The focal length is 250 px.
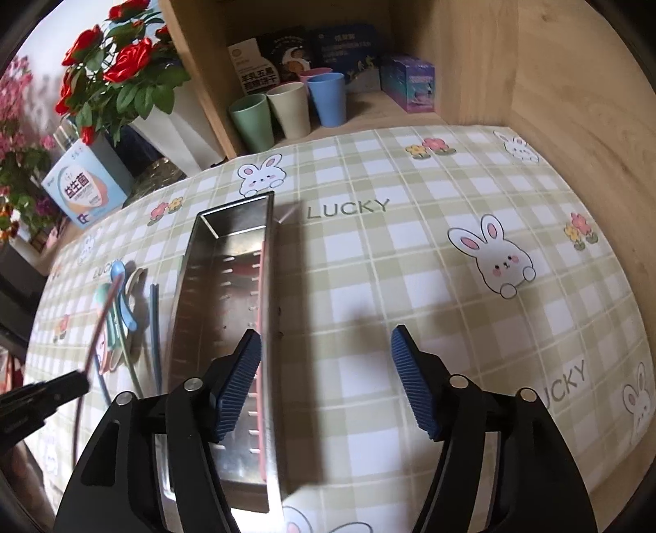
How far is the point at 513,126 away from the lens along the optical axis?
1.082 feet

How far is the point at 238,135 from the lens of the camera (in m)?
0.39

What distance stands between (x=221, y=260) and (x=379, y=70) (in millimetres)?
613

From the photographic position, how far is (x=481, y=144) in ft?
1.02

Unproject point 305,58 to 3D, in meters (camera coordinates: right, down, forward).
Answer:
(-0.040, -0.463, 0.401)

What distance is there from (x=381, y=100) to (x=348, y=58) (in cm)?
14.3

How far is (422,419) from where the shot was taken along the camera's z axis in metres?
0.07

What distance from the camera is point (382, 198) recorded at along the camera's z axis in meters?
0.27

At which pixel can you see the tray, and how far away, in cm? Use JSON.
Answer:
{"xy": [197, 287], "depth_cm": 22.9}

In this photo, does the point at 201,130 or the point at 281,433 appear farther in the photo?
the point at 201,130

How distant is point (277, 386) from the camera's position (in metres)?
0.17

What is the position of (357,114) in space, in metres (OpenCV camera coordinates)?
(0.071, -0.335, 0.460)

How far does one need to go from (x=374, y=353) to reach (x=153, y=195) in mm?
484

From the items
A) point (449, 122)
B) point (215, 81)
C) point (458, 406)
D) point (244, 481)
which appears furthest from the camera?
point (449, 122)

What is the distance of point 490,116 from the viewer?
0.34 metres

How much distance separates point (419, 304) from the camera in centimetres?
19.9

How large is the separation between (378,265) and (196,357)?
188 millimetres

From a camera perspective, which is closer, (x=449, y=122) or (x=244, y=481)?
(x=244, y=481)
